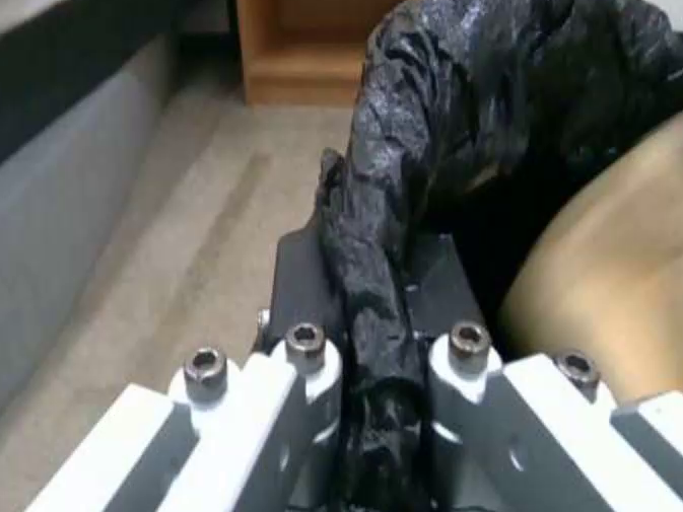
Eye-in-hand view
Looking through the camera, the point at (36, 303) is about 60 cm away.
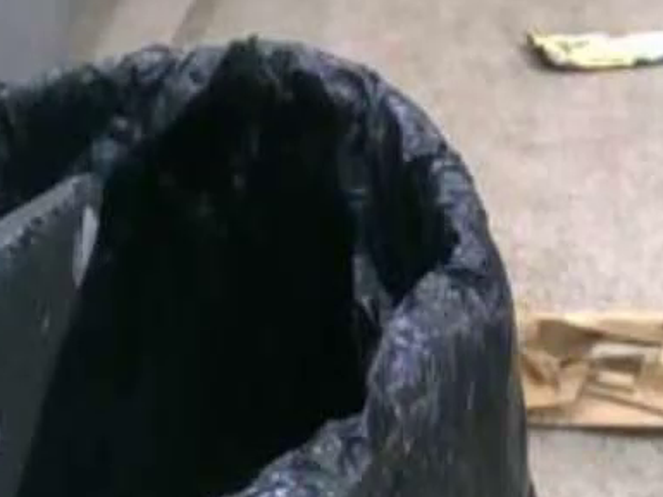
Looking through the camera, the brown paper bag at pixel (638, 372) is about 57 cm away.
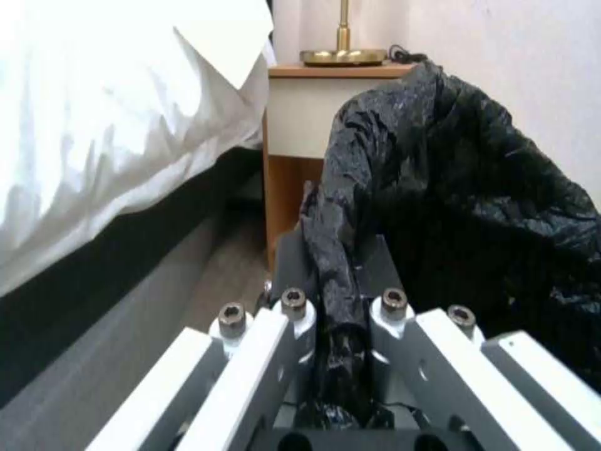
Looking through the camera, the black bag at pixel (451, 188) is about 18 cm away.
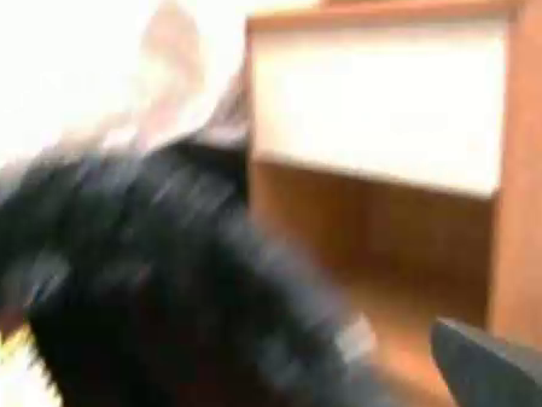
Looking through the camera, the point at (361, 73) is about 78 cm away.
